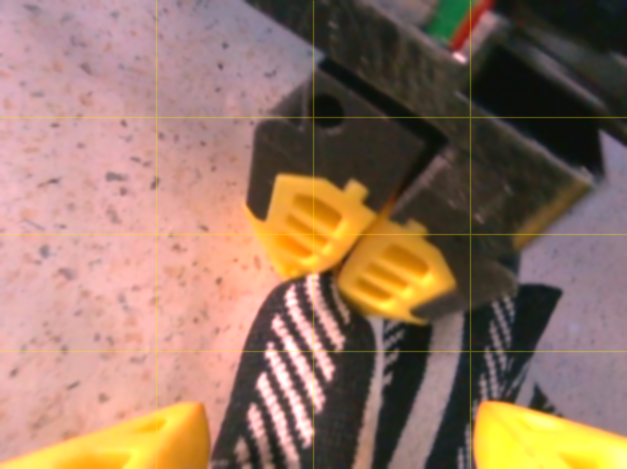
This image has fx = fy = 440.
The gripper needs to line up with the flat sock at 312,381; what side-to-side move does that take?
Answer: Left 0.007 meters.
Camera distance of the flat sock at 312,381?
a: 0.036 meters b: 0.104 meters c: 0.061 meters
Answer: b: 0.104 meters
